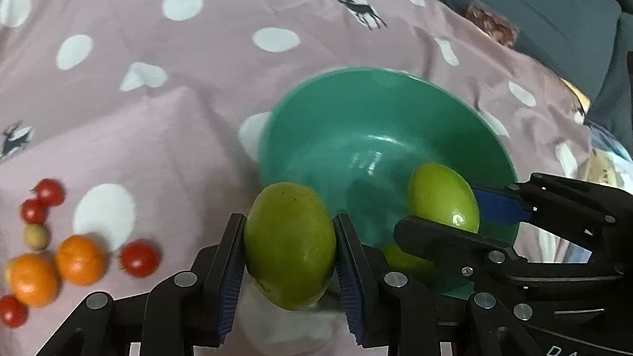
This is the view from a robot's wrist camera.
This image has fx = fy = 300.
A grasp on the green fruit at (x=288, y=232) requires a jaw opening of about three centimetres.
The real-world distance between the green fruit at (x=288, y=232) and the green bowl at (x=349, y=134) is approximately twenty-one centimetres.
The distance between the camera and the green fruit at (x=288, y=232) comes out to nine centimetres.
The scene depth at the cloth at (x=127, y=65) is thirty-seven centimetres.
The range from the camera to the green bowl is thirty centimetres.
